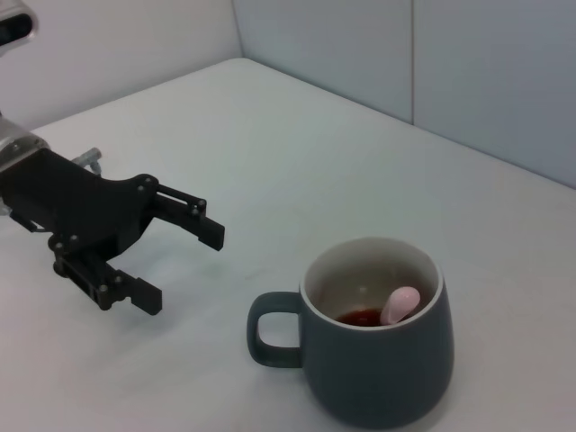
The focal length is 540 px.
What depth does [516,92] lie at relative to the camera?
49.6 centimetres

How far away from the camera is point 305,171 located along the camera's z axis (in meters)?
0.585

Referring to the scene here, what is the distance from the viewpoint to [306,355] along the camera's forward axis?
0.332 meters

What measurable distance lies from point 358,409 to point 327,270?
83 mm

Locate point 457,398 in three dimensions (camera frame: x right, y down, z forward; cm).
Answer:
(10.1, 11.2, 33.9)

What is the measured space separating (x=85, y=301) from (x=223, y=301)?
0.397 feet

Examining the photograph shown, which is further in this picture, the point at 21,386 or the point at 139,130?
the point at 139,130

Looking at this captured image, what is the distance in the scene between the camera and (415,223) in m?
0.485

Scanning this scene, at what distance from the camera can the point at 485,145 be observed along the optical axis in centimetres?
55.4

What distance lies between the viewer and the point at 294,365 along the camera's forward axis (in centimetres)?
37.1

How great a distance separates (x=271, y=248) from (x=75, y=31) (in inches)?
19.69

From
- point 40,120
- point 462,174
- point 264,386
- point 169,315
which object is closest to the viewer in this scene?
point 264,386

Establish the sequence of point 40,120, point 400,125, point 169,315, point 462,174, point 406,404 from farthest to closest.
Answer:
point 40,120
point 400,125
point 462,174
point 169,315
point 406,404

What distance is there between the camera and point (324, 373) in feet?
1.047

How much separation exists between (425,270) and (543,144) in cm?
24.9

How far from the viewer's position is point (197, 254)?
0.492m

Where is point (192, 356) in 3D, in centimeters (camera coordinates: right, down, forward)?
(-7.4, 10.1, 39.5)

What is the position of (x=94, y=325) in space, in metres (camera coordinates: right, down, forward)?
(-0.159, 0.086, 0.436)

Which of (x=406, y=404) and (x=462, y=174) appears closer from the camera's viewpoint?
(x=406, y=404)

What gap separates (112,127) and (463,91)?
0.465 meters

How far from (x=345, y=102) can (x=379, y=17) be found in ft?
0.444

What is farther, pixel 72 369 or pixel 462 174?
pixel 462 174

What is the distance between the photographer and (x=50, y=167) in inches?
15.12
